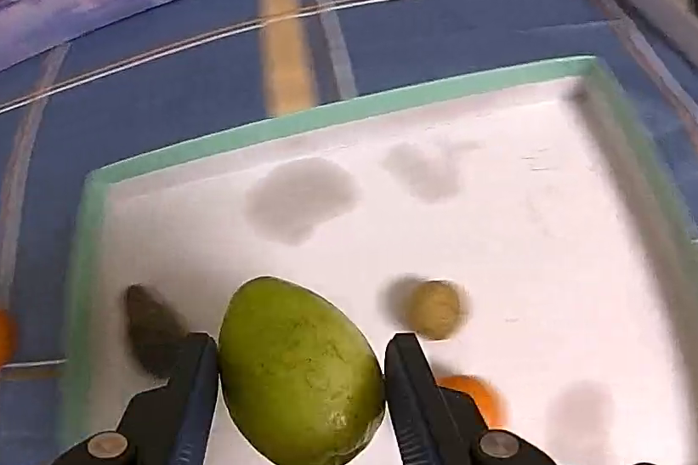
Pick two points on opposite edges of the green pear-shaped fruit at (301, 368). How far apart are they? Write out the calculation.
True size ≈ 3.5 cm
Edge pixels: (239, 431), (350, 320)
Size in pixels = √((350 - 239)² + (431 - 320)²) = 157 px
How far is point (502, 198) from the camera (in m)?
0.243
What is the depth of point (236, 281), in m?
0.256
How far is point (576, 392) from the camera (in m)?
0.189
